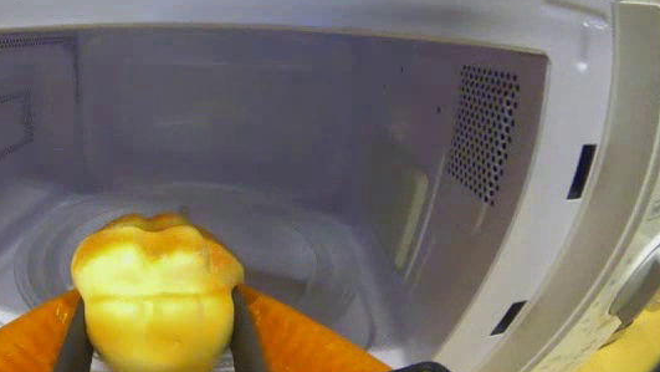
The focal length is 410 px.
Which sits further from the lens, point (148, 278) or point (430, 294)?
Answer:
point (430, 294)
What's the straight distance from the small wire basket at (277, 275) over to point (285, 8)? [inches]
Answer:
not in this picture
